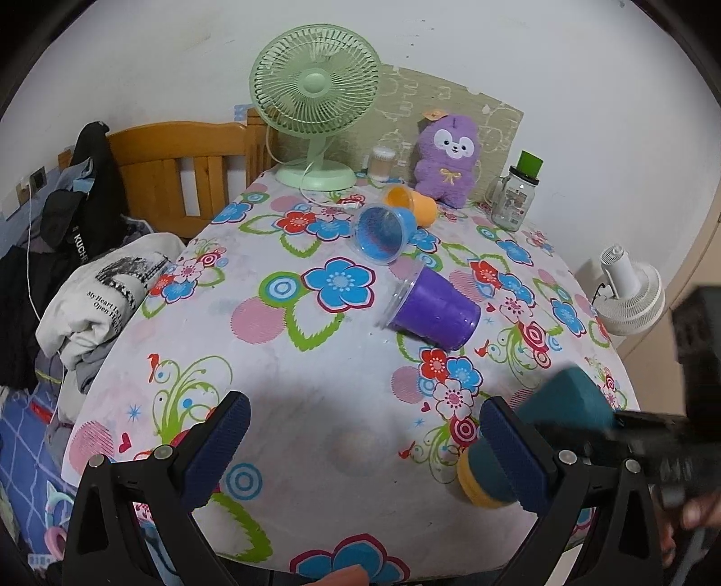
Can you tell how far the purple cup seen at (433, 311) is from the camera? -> 0.240 m
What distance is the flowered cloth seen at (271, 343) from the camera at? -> 0.245 m
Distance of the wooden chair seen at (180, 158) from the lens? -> 0.560 m
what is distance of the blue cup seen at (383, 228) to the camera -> 0.358 m
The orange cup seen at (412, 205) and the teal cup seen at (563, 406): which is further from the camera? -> The orange cup
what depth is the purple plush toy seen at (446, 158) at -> 0.497 m
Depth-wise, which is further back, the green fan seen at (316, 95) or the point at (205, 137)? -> The point at (205, 137)
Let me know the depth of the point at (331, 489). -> 0.167 m
